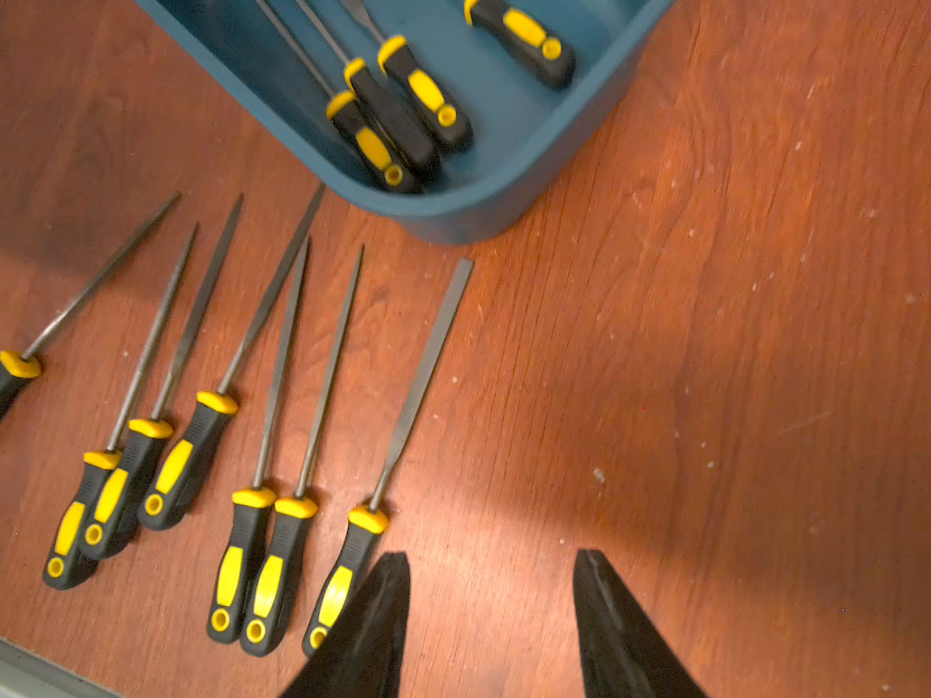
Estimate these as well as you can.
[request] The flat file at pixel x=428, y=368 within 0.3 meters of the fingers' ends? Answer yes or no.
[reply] yes
